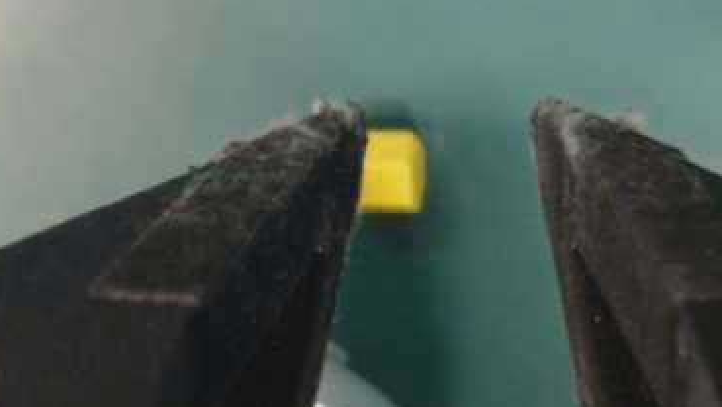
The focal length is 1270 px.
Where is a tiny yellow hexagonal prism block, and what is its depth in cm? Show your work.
Location: (394, 163)
Edges: (391, 211), (394, 129)
Size in pixels = sqrt((394 - 391)^2 + (211 - 129)^2) = 82 px
Real size ≈ 1.5 cm
Distance = focal length * real size / size in pixels = 1270 * 1.5 / 82 = 23.2 cm
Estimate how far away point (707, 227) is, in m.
0.099
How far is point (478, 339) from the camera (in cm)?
24.9
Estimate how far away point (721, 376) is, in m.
0.079
